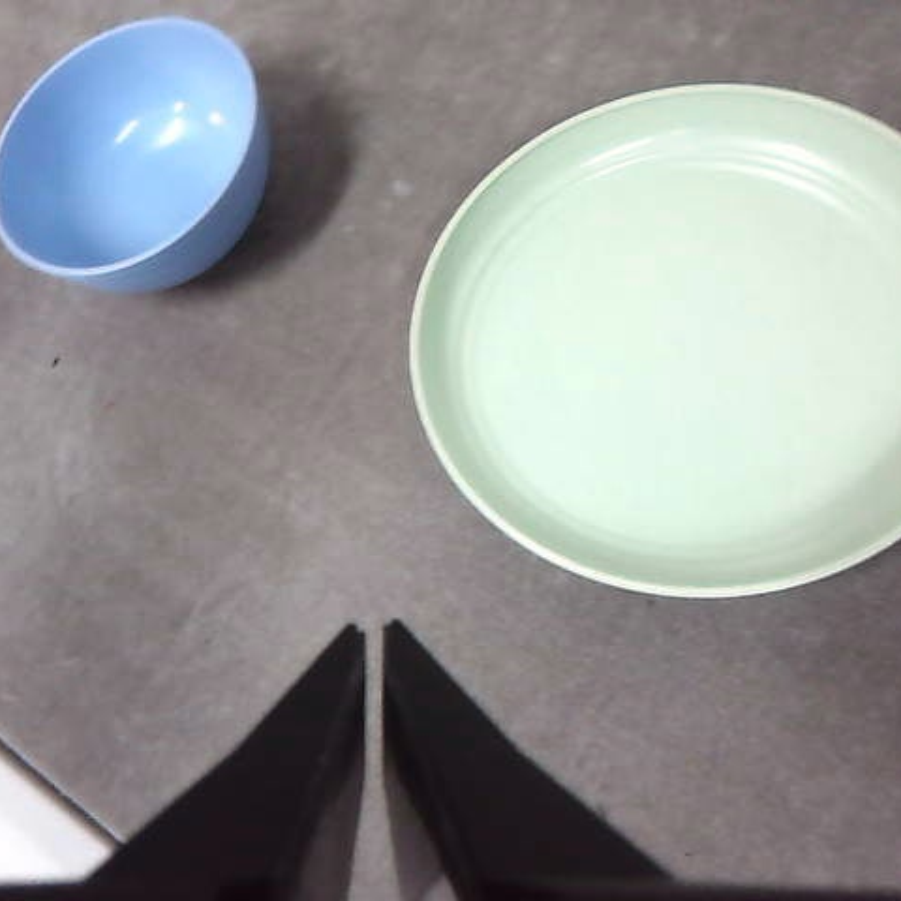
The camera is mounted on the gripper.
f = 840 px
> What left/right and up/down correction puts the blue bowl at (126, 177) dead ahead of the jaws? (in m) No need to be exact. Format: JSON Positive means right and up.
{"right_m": -0.12, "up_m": 0.04}
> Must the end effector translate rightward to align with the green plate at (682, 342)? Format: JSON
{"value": true}
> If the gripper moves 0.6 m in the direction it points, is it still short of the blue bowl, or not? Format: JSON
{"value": false}
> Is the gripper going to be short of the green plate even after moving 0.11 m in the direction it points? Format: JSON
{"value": true}
